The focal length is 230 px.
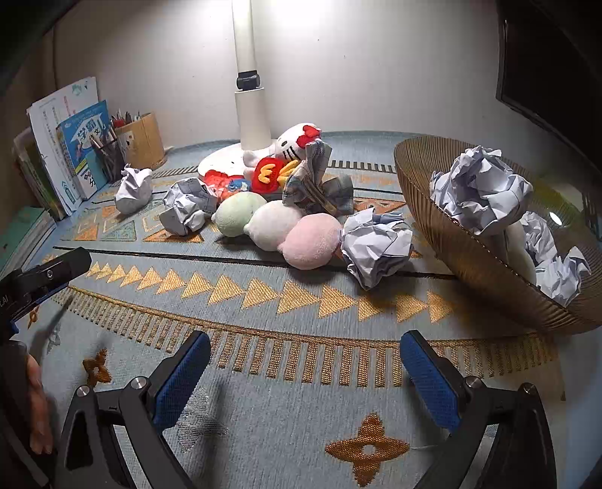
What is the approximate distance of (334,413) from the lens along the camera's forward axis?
10.6 centimetres

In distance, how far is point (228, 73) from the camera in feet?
0.955

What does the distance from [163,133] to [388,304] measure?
540mm

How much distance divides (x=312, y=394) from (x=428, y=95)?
447 millimetres

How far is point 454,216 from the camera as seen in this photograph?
11.9cm

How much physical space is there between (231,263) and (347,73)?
0.351m

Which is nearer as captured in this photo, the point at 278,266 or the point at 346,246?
the point at 346,246

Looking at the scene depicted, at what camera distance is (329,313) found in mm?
151

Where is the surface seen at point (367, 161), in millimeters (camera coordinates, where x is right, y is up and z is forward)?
(100, 157, 319)

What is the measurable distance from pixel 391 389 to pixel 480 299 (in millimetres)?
109

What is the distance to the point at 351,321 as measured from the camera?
14.6cm

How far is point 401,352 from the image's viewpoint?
4.32 inches

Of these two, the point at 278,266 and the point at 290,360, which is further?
the point at 278,266

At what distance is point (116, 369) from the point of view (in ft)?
0.383

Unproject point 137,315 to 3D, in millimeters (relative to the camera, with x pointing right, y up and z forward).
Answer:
(-135, -41, 151)

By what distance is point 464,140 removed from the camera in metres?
0.308

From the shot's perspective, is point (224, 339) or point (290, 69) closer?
point (224, 339)
